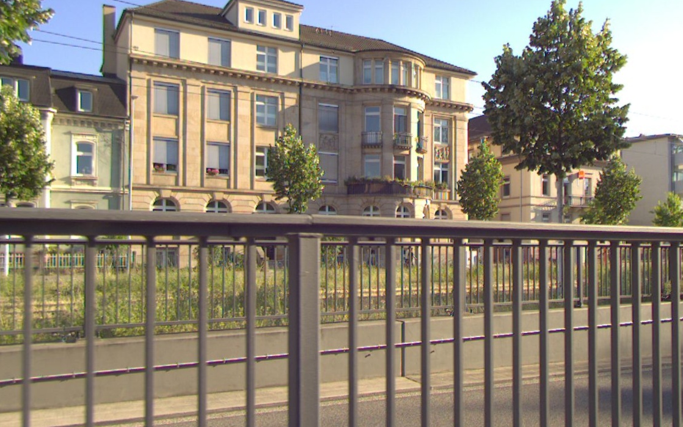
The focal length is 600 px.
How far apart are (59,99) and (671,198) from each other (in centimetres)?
5309

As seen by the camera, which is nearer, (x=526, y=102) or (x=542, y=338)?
(x=542, y=338)

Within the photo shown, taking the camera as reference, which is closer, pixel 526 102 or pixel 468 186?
pixel 526 102

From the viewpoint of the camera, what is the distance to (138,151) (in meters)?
40.4

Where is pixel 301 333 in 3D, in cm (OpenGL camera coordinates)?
(-47, -138, -719)

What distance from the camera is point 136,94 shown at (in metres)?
40.5

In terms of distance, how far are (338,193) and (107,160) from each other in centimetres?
1661

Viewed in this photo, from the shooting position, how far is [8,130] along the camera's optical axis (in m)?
19.5

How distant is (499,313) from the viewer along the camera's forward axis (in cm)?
864

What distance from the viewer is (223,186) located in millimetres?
42792

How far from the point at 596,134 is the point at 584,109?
752 mm

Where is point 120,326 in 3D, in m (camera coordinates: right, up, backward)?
(-2.63, -1.30, -7.27)

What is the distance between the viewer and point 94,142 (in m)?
39.2

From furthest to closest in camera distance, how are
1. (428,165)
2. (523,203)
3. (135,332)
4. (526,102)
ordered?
(523,203)
(428,165)
(526,102)
(135,332)

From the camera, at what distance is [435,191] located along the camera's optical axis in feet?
168

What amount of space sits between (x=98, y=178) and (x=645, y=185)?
189 feet

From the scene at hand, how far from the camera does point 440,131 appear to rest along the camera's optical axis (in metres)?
52.3

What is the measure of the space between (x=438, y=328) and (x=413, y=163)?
40815mm

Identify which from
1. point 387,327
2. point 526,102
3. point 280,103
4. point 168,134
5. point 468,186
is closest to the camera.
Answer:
point 387,327

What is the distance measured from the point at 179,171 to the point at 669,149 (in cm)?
5365

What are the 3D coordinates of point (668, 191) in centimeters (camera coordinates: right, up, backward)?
(3174, 205, -5713)

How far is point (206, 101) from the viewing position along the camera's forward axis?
42.8m

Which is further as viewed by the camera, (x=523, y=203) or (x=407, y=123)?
(x=523, y=203)
